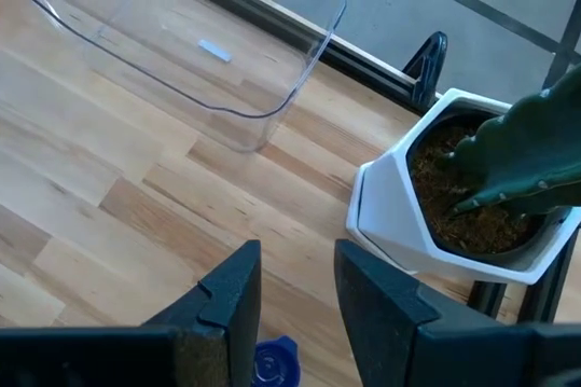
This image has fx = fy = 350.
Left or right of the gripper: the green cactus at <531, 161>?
right
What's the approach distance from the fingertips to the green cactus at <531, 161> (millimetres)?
about 78 millimetres
